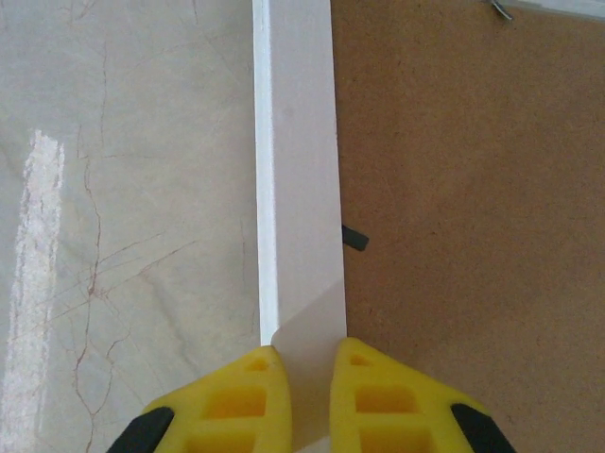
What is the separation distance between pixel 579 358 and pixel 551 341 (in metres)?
0.015

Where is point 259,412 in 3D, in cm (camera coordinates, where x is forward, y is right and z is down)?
(7.1, -0.7, 3.6)

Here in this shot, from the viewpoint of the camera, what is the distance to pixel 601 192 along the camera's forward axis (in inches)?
6.37

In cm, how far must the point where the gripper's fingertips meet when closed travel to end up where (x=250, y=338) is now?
4.2

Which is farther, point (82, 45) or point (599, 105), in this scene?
point (599, 105)

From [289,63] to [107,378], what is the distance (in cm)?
11.4

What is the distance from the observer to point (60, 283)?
0.402 feet

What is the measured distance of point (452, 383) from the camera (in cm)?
14.0

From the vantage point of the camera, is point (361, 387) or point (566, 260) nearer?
point (361, 387)

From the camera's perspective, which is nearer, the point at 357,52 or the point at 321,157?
the point at 321,157

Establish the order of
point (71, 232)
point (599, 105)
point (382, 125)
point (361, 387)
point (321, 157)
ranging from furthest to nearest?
point (599, 105) > point (382, 125) > point (71, 232) > point (321, 157) > point (361, 387)

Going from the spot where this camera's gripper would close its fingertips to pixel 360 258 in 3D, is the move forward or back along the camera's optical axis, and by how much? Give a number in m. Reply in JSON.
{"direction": "forward", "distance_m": 0.046}

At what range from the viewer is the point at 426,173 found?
14.7 cm

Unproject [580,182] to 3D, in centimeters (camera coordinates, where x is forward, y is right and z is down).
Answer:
(16.0, 12.3, -2.0)

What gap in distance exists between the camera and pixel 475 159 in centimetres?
15.2

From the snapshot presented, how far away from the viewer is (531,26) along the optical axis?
16.4cm

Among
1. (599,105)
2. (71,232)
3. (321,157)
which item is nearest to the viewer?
(321,157)

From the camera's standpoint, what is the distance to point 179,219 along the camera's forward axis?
131 millimetres

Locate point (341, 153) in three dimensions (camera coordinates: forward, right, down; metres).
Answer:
(0.141, 0.017, -0.028)

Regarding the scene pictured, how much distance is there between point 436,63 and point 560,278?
10.4cm

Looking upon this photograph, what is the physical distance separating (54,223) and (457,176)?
150 millimetres

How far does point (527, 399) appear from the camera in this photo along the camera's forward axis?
0.478 ft

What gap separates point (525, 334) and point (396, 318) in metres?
0.056

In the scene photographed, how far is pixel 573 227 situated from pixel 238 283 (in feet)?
0.468

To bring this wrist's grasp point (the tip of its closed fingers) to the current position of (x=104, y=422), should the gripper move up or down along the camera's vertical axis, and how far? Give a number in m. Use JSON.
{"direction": "down", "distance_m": 0.029}

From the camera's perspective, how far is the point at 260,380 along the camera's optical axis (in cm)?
7.2

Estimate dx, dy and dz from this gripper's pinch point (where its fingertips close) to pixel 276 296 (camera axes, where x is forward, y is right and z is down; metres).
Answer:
(-0.001, -0.007, -0.018)
